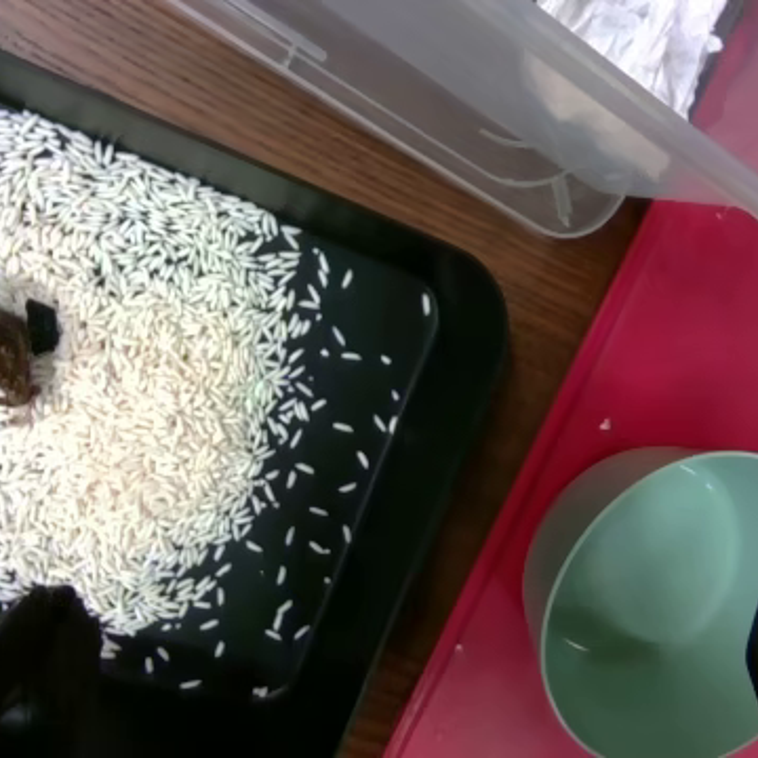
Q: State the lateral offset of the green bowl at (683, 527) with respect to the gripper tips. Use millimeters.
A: 105 mm right
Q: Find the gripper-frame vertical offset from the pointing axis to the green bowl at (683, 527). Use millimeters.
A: 103 mm down
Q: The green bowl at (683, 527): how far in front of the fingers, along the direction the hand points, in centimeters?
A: 15.1 cm
